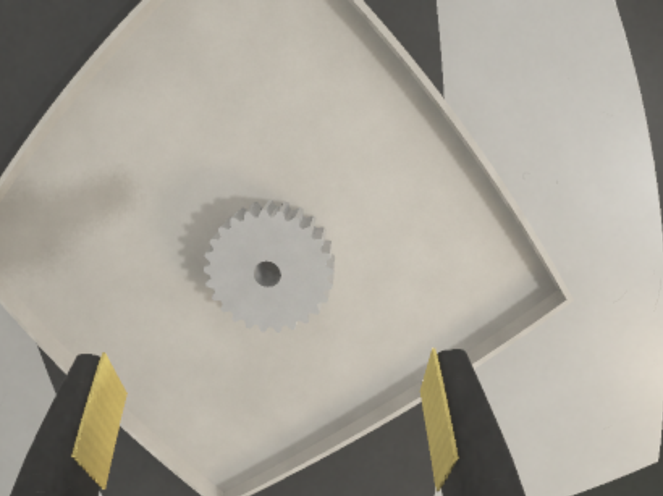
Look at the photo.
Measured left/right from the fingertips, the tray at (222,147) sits 2.8 cm left.
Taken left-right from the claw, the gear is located 1.0 cm left.
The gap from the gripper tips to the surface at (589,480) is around 29.1 cm.
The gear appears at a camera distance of 21.1 cm.
